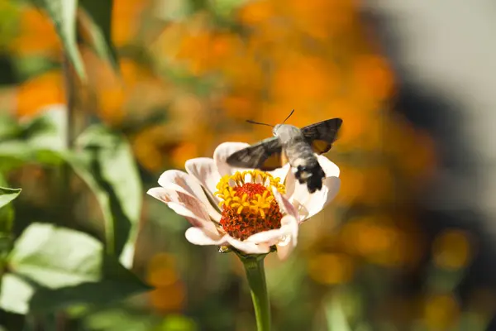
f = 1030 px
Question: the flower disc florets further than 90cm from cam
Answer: no

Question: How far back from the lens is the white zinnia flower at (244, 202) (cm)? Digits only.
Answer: 36.9

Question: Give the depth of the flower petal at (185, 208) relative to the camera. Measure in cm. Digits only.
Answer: 34.6

